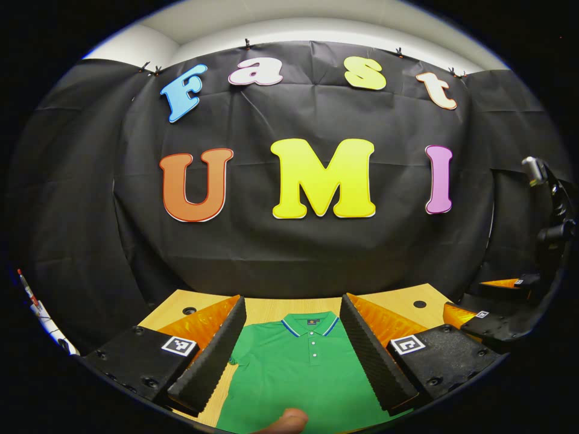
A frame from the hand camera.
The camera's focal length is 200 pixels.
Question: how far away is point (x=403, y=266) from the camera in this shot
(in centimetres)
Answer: 61.1 cm

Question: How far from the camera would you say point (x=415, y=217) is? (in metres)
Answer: 0.568 m

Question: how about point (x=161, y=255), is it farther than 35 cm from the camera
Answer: yes

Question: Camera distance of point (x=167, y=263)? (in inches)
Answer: 25.1 in

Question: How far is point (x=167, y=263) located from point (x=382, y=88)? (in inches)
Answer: 46.3 in

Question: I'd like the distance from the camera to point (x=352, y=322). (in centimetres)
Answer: 10.8 cm

